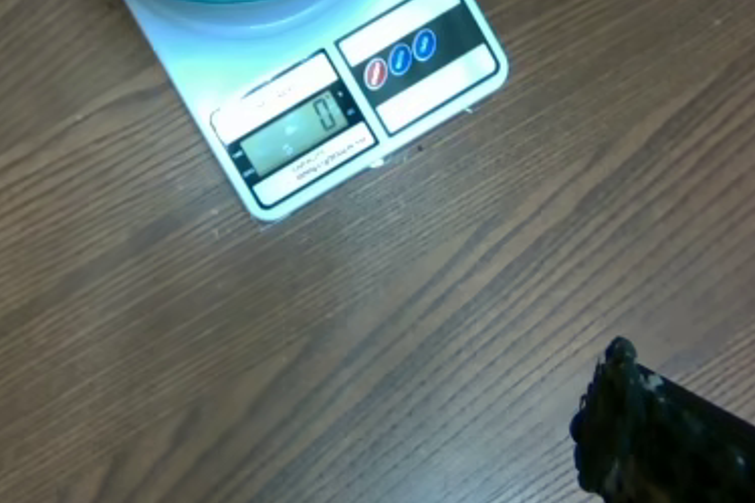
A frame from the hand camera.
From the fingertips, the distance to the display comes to 9.5 in.
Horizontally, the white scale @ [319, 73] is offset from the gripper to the right.
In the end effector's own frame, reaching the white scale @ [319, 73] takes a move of 0.7 in right, 1.4 in down and 9.7 in forward.
